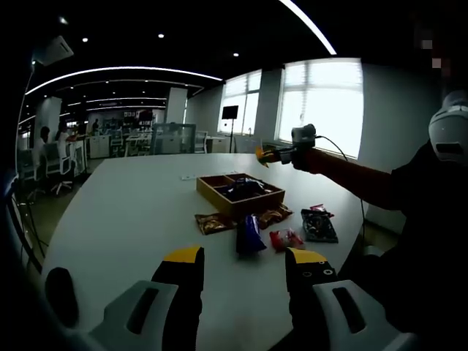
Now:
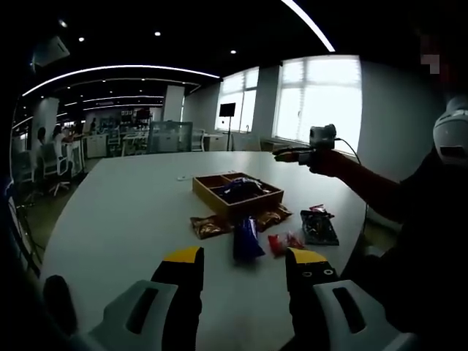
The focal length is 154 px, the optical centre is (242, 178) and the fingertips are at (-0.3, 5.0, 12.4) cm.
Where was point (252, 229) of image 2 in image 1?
[254, 226]
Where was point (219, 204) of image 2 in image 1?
[222, 202]
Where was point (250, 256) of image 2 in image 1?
[252, 251]
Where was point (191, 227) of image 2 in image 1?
[195, 223]
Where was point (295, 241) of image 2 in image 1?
[296, 238]
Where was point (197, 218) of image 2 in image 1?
[201, 215]
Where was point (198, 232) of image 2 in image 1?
[202, 228]
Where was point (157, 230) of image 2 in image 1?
[162, 227]
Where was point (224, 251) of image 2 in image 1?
[227, 246]
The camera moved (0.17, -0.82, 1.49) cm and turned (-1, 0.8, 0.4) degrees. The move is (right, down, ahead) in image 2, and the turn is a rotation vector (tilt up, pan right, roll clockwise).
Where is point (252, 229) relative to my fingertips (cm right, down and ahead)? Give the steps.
Match in image 1: (254, 226)
Lens distortion: small
Corrected for the turn = (254, 226) rotated by (1, -0.8, -0.4) degrees = (252, 223)
Shift in y = 223 − 229 = -6 px, too small to triangulate
Estimated depth ≈ 25.5 cm
Right of the camera ≈ 1.7 cm
Down from the camera ≈ 9.0 cm
From the fingertips = (right, down, depth) − fingertips = (1.7, 9.0, 25.5) − (-0.3, 5.0, 12.4) = (2.0, 4.0, 13.1) cm
Would the fingertips close on that exact spot? no
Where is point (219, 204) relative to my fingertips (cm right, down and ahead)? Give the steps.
Match in image 1: (222, 202)
Lens distortion: small
Corrected for the turn = (222, 202) rotated by (1, -0.8, -0.4) degrees = (220, 199)
Shift in y = 199 − 204 = -5 px, too small to triangulate
Estimated depth ≈ 35.5 cm
Right of the camera ≈ -5.5 cm
Down from the camera ≈ 6.2 cm
From the fingertips = (right, down, depth) − fingertips = (-5.5, 6.2, 35.5) − (-0.3, 5.0, 12.4) = (-5.2, 1.2, 23.1) cm
Would the fingertips close on that exact spot? no
